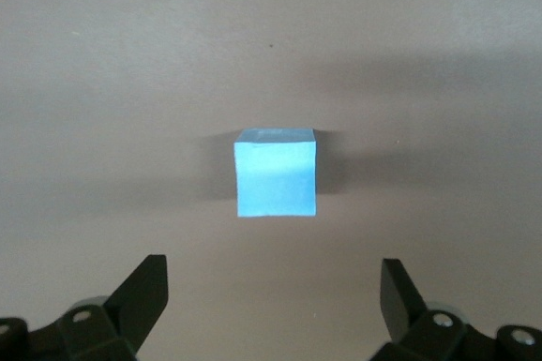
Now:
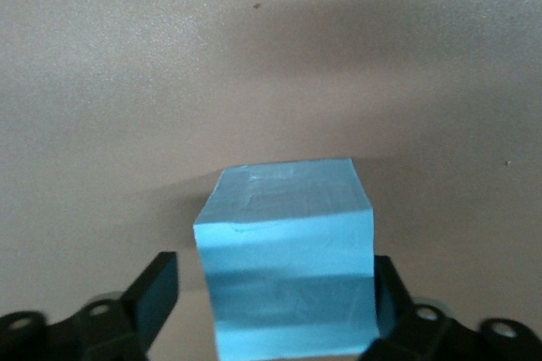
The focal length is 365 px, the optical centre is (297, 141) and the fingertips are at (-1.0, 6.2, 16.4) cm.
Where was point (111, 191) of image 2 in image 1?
[175, 137]
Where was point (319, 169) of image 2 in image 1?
[294, 131]
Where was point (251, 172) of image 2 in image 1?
[259, 130]
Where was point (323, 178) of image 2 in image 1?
[296, 134]
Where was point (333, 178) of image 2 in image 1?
[301, 134]
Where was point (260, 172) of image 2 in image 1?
[263, 130]
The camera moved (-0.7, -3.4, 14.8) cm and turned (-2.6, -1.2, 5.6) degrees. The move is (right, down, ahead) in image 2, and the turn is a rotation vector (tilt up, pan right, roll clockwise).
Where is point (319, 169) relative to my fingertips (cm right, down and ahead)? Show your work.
In image 1: (294, 131)
Lens distortion: small
Corrected for the turn = (294, 131) rotated by (2.6, 1.2, -5.6) degrees = (300, 114)
Parallax in y = 114 - 169 = -55 px
Pixels from centre = 114 - 141 = -27 px
Depth = (focal length * move down - pixels from centre * move ahead) / parallax = (365 * (-3.4) - (-27) * 14.8) / (-55) = (-1241 - (-399.6)) / (-55) = -841.4 / (-55) = 15.3 cm
Right of the camera = (x - centre x) * depth / focal length = (319 - 297) * 15.3 / 365 = 0.9 cm
Down from the camera = (y - centre y) * depth / focal length = (169 - 141) * 15.3 / 365 = 1.2 cm
From the fingertips = (right, down, depth) - fingertips = (0.9, 1.2, 15.3) - (-1.0, 6.2, 16.4) = (1.9, -5.0, -1.1) cm
If I closed now, would that point be between the fingertips? no
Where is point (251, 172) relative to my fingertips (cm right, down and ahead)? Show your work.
In image 1: (259, 130)
Lens distortion: small
Corrected for the turn = (259, 130) rotated by (2.6, 1.2, -5.6) degrees = (265, 117)
Parallax in y = 117 - 172 = -55 px
Pixels from centre = 117 - 141 = -24 px
Depth = (focal length * move down - pixels from centre * move ahead) / parallax = (365 * (-3.4) - (-24) * 14.8) / (-55) = (-1241 - (-355.2)) / (-55) = -885.8 / (-55) = 16.1 cm
Right of the camera = (x - centre x) * depth / focal length = (251 - 297) * 16.1 / 365 = -2.0 cm
Down from the camera = (y - centre y) * depth / focal length = (172 - 141) * 16.1 / 365 = 1.4 cm
From the fingertips = (right, down, depth) - fingertips = (-2.0, 1.4, 16.1) - (-1.0, 6.2, 16.4) = (-1.0, -4.8, -0.3) cm
If I closed now, would that point be between the fingertips? no
